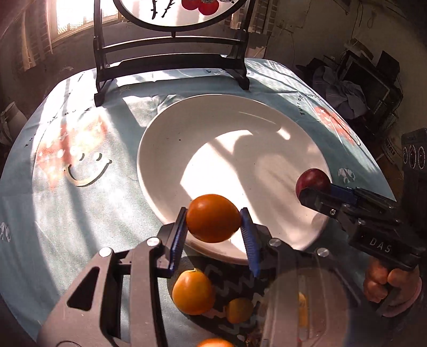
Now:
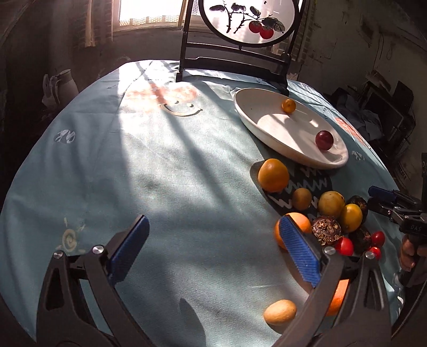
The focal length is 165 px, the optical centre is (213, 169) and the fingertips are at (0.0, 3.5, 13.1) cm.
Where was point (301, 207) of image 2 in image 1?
[234, 321]
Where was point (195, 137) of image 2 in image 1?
[97, 228]
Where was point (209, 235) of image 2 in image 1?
out of view
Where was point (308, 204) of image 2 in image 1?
[243, 319]
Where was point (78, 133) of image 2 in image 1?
[11, 229]
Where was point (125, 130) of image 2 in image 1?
[37, 224]
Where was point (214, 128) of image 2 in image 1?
[121, 202]
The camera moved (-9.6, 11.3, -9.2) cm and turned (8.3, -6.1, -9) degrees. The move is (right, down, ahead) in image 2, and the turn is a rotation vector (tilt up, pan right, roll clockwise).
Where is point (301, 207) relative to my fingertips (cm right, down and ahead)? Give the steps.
Match in image 1: (234, 321)
Lens distortion: too large to triangulate
Depth by eye ≈ 16.9 cm
Right of the camera ≈ 10.2 cm
Down from the camera ≈ 4.4 cm
Offset = (right, down, depth) - fingertips = (10.2, 4.4, 16.9) - (0.0, 3.5, 13.1) = (10.2, 0.9, 3.8) cm
Would closing now pinch that exact spot? no
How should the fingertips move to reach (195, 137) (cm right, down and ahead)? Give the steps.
Match in image 1: (97, 228)
Lens distortion: too large to triangulate
Depth by eye ≈ 23.4 cm
Right of the camera = (x - centre x) · depth / focal length = (195 - 213) · 23.4 / 165 = -2.6 cm
Down from the camera = (y - centre y) · depth / focal length = (137 - 169) · 23.4 / 165 = -4.5 cm
Offset = (right, down, depth) - fingertips = (-2.6, -4.5, 23.4) - (0.0, 3.5, 13.1) = (-2.6, -8.0, 10.3) cm
Would closing now pinch that exact spot? no
